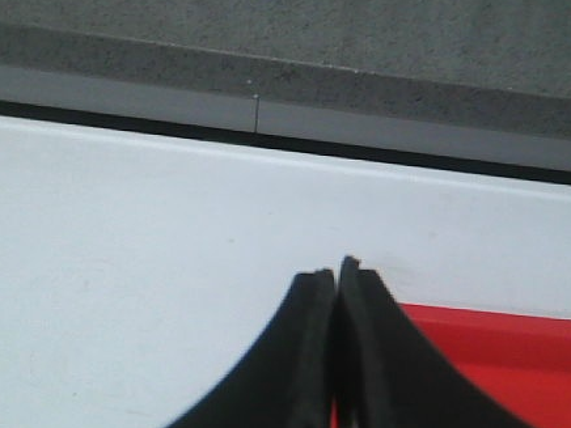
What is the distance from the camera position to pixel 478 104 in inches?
20.61

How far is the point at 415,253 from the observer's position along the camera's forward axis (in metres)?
0.511

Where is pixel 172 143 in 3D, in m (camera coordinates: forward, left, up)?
(0.583, 0.101, 0.064)

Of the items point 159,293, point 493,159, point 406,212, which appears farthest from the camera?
point 493,159

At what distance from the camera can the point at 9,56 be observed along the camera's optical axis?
545 mm

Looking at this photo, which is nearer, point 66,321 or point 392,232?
point 66,321

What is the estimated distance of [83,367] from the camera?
1.393 ft

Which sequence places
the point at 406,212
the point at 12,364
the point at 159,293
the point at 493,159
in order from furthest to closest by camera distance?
the point at 493,159 > the point at 406,212 > the point at 159,293 > the point at 12,364

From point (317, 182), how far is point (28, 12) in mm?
275

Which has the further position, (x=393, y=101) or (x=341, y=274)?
(x=393, y=101)

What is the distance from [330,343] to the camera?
0.104 metres

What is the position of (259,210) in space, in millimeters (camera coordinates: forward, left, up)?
(533, 21, 3)

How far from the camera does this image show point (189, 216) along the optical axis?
522mm

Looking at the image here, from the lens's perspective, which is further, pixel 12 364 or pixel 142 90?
pixel 142 90

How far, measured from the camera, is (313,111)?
56.4 cm

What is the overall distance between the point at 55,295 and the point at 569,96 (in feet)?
1.385

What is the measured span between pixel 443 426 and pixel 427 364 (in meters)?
0.015

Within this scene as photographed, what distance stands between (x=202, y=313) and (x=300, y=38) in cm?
24.4

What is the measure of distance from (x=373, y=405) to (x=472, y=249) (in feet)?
1.523

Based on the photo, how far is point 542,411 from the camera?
0.418 meters

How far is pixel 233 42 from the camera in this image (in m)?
0.529

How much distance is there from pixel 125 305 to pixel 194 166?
150 mm

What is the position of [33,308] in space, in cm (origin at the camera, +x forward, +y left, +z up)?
(45.3, 16.8, -6.2)
